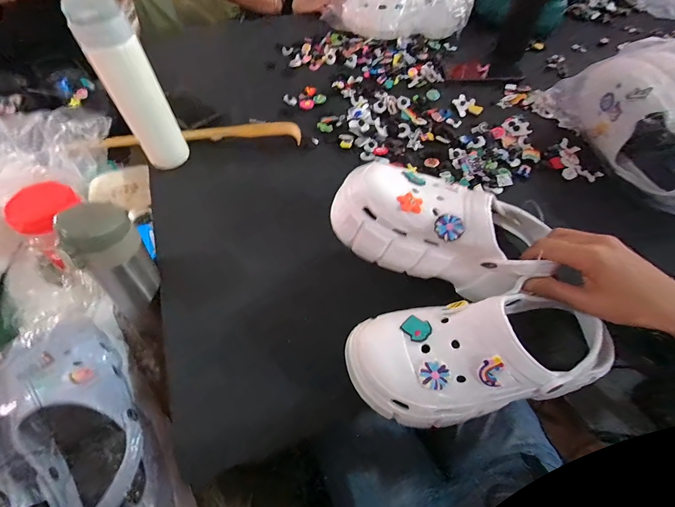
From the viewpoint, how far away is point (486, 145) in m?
0.57

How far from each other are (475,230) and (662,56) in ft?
1.87

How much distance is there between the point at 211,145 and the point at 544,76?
759 millimetres

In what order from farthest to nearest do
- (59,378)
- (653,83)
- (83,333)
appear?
(653,83) → (83,333) → (59,378)

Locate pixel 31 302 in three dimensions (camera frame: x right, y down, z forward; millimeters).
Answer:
(-434, 69, 473)

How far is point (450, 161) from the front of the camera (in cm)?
55.9

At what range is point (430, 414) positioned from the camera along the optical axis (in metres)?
0.29

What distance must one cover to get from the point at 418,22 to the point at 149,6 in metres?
0.87

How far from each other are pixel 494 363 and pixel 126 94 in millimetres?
539

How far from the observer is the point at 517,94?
26.33 inches

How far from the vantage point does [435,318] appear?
1.018ft

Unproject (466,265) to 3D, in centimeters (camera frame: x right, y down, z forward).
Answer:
(13.5, 1.2, 35.0)

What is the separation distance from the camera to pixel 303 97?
0.66m

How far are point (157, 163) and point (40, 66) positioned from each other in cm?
46.6

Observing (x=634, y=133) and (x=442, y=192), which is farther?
(x=634, y=133)

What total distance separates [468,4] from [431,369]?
805 millimetres

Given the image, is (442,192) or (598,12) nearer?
(442,192)

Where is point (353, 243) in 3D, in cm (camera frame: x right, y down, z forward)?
(1.7, -1.1, 35.9)

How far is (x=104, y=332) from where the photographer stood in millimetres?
421

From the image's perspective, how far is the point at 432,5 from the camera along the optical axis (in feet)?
2.37

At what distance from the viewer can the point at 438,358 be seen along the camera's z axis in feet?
0.94

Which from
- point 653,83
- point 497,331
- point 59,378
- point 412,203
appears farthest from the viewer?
point 653,83

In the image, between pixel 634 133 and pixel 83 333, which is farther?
pixel 634 133
